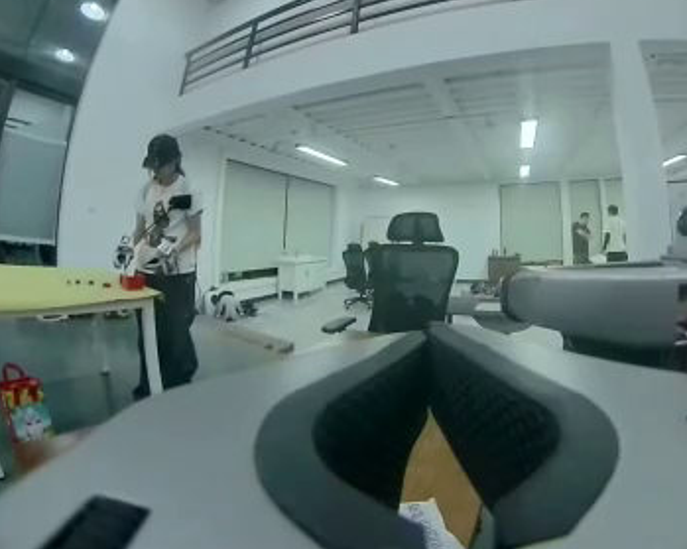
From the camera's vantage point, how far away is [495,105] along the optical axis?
253.3cm

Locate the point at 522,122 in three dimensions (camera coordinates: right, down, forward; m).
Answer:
(1.812, -1.510, 2.395)

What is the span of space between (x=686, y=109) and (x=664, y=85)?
88.1 cm

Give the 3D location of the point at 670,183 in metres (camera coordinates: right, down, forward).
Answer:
(2.271, -0.483, 1.237)

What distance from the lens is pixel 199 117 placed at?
10.649ft

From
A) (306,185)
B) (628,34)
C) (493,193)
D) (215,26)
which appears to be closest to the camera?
(628,34)

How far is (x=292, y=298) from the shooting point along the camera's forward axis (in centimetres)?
570.8

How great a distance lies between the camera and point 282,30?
2.584m

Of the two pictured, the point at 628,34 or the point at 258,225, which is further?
the point at 258,225

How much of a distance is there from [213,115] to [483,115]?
3.130 meters

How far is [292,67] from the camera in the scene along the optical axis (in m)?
2.386

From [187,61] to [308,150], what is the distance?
2.200 metres

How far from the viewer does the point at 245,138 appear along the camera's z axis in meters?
4.645

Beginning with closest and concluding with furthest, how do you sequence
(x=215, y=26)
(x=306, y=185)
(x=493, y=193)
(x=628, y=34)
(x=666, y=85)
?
1. (x=628, y=34)
2. (x=666, y=85)
3. (x=215, y=26)
4. (x=493, y=193)
5. (x=306, y=185)

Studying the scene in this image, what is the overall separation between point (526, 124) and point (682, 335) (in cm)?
330.1

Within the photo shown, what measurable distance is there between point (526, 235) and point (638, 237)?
12.902ft

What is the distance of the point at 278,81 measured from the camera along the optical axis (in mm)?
2495

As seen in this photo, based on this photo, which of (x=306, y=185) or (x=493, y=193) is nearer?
(x=493, y=193)

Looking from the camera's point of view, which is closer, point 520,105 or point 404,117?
point 520,105

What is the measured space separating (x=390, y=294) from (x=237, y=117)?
2870 millimetres

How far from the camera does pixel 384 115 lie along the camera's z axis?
3156 millimetres

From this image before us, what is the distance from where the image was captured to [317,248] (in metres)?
6.679

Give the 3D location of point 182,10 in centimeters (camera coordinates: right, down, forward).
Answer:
(-260.8, -345.4, 313.7)
